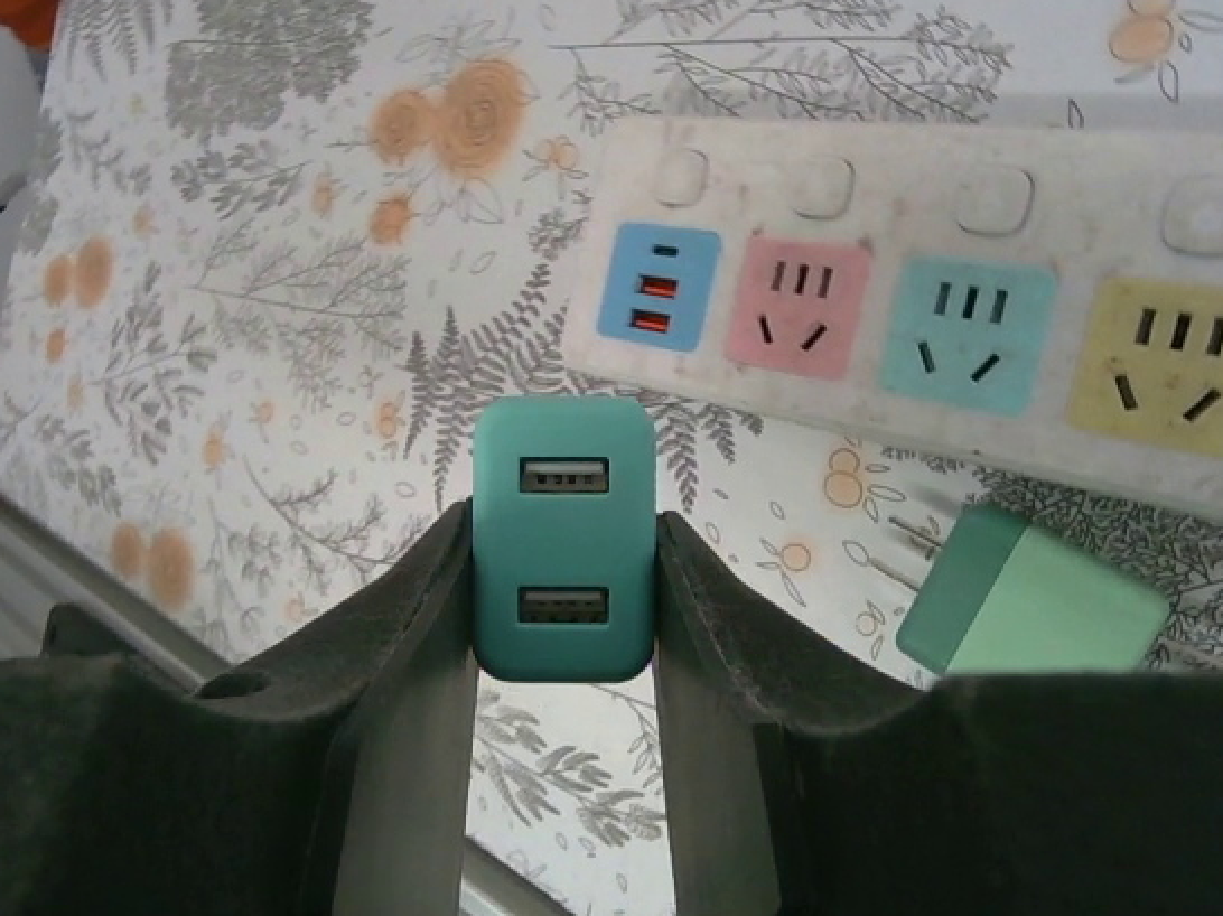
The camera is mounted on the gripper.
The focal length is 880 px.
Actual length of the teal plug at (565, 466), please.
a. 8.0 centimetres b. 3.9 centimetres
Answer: b
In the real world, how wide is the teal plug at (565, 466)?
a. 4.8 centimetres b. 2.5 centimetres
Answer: b
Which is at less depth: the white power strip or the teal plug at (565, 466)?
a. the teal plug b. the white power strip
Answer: a
